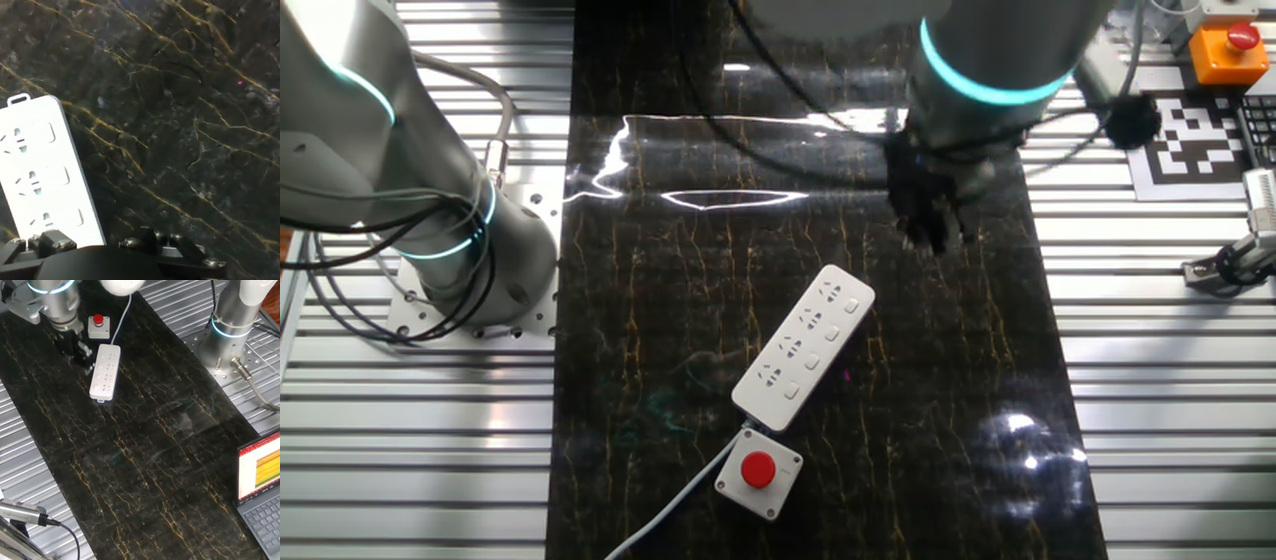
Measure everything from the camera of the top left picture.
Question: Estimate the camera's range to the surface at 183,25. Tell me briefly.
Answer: It's about 0.345 meters away.

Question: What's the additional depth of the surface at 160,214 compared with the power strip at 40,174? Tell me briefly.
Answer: 0.050 meters behind.

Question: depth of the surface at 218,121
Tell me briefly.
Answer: It's about 0.362 meters away.

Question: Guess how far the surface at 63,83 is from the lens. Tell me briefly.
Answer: 0.337 meters from the camera.

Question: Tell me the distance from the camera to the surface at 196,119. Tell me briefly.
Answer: Looks like 0.358 meters.

